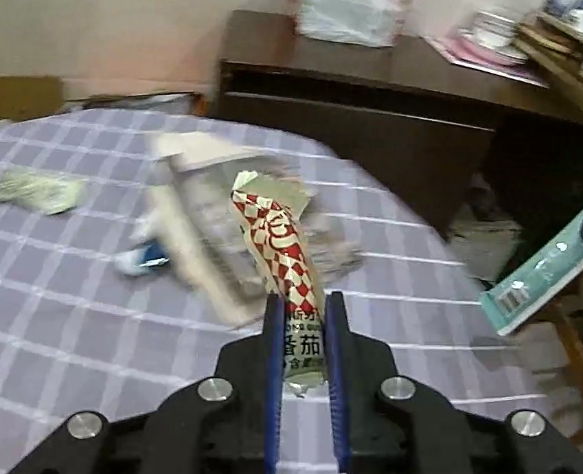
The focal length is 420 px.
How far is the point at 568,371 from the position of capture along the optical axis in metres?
1.061

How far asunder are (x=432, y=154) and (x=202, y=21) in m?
0.689

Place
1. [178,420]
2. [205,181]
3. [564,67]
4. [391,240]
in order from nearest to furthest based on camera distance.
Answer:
[178,420] < [205,181] < [391,240] < [564,67]

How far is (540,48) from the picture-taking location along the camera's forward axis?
895 mm

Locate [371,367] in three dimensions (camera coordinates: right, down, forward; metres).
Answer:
(0.017, 0.029, 0.088)

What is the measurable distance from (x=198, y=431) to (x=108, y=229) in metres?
0.236

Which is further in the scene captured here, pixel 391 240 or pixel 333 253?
pixel 391 240

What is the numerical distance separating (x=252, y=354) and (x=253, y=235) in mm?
51

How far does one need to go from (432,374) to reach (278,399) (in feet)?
0.589

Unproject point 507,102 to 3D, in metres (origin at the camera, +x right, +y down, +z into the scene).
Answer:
(0.467, -0.282, 0.792)

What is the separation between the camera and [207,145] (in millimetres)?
286

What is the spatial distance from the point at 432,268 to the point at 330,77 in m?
0.529

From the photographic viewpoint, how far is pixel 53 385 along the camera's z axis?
18.8 centimetres

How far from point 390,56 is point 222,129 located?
24.33 inches

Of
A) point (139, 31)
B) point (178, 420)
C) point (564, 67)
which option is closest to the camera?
point (178, 420)

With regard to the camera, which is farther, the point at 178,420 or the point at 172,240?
the point at 172,240

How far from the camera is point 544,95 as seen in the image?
89.8 centimetres

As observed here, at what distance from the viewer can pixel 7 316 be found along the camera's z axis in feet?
0.683

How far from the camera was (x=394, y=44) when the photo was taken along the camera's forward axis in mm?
934

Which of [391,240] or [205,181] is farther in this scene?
[391,240]

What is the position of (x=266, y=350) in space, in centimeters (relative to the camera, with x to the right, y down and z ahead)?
(-0.6, 2.6, 9.6)

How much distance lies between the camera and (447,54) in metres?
0.945

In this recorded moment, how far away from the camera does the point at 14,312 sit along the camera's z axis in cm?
21.1
